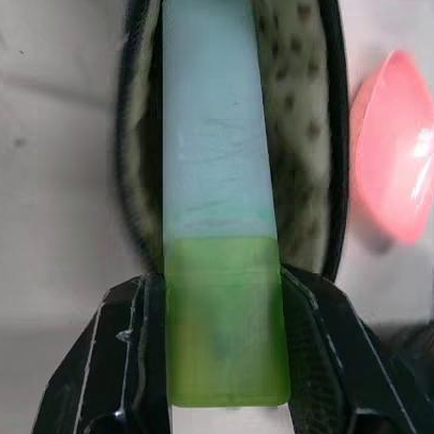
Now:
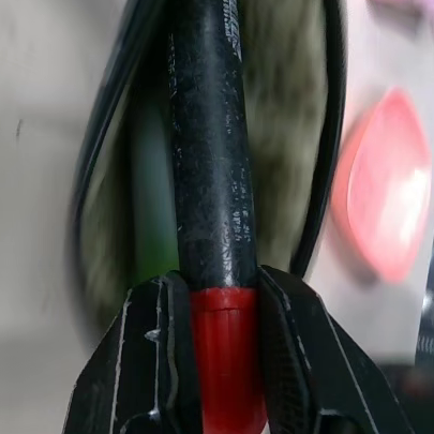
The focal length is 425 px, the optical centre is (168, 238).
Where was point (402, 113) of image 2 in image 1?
[405, 73]
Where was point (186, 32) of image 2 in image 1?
moved
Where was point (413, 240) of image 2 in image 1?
[424, 201]
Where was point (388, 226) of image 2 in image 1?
[399, 189]
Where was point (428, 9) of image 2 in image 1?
out of view
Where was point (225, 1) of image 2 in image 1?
out of view
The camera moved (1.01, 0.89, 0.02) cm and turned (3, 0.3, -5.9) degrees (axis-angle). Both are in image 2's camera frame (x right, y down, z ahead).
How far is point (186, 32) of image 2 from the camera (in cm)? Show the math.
Match in image 1: it moved, so can't triangulate
Depth ≈ 10.3 cm
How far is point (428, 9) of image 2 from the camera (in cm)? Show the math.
Match in image 1: out of view, so can't triangulate
Depth ≈ 37.3 cm
